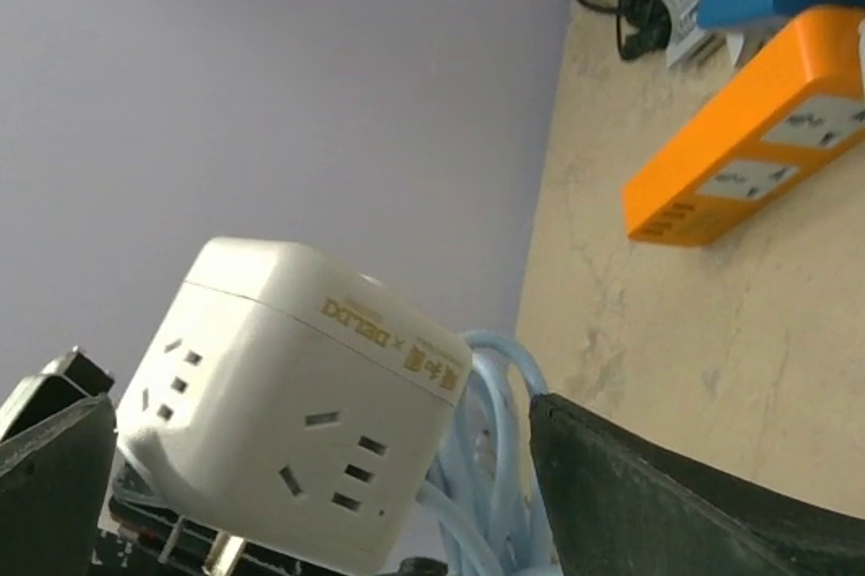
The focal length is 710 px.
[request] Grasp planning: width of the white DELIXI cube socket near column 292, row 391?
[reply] It measures about 0.068 metres.
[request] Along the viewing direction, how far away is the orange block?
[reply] I'd say 0.290 metres.
